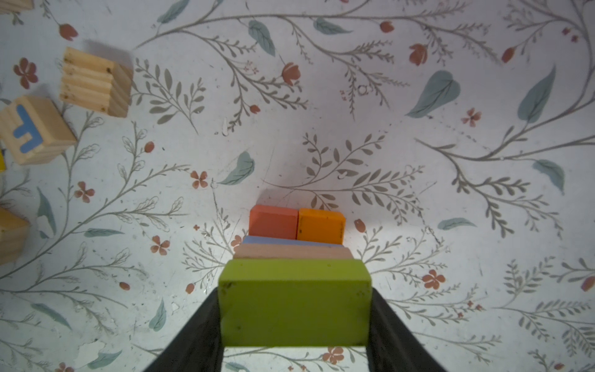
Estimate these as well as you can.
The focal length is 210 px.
**Question:** Camera directions only: what left/right, up/down and forward/back move takes the red-orange block @ (273, 222) to the lime-green block @ (293, 315)? (Unit: inches)
**Answer:** 1 right, 1 down, 2 back

**Question:** Compared with the lime-green block @ (293, 315), is the orange block @ (320, 225) farther from the camera or closer to it?
**Answer:** farther

**Question:** is the lime-green block @ (293, 315) down or up from the orange block @ (320, 225) in the photo? one word answer
**Answer:** down

**Question:** In the frame, are the jaws right or left of the orange block @ (320, 225)?
**Answer:** left

